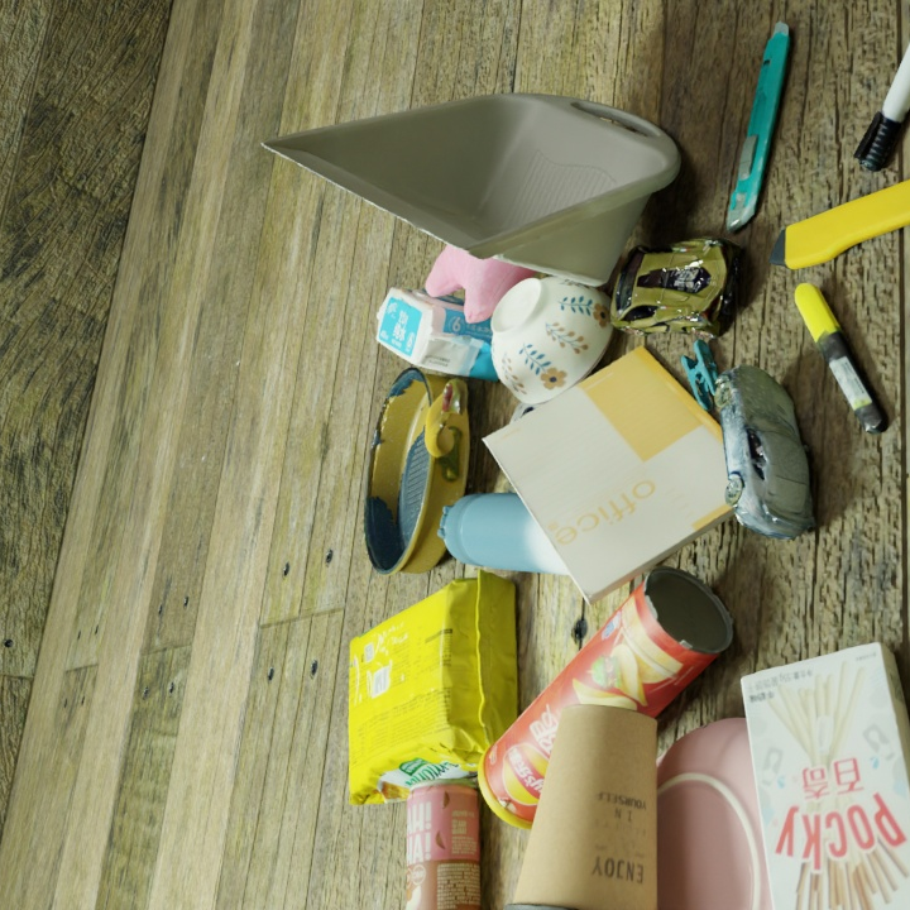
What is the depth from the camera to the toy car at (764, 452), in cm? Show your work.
Edges: (754, 366), (777, 539)
Physical size parallel to the image plane: about 10.9 cm
Size in the image = sqrt((777 - 754)^2 + (539 - 366)^2) = 175 px
Focal length: about 1160 px
Depth = focal length * physical size / size in the image = 1160 * 10.9 / 175 = 72.3 cm
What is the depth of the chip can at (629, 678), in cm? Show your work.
Edges: (490, 808), (710, 589)
Physical size parallel to the image plane: about 21.1 cm
Size in the image = sqrt((710 - 490)^2 + (808 - 589)^2) = 310 px
Depth = focal length * physical size / size in the image = 1160 * 21.1 / 310 = 79.0 cm
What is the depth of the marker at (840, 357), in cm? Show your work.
Edges: (801, 283), (877, 433)
Physical size parallel to the image plane: about 10.4 cm
Size in the image = sqrt((877 - 801)^2 + (433 - 283)^2) = 168 px
Depth = focal length * physical size / size in the image = 1160 * 10.4 / 168 = 71.8 cm
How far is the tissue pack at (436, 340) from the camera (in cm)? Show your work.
Edges: (377, 321), (491, 347)
Physical size parallel to the image plane: about 11.0 cm
Size in the image = sqrt((491 - 377)^2 + (347 - 321)^2) = 117 px
Depth = focal length * physical size / size in the image = 1160 * 11.0 / 117 = 109.1 cm
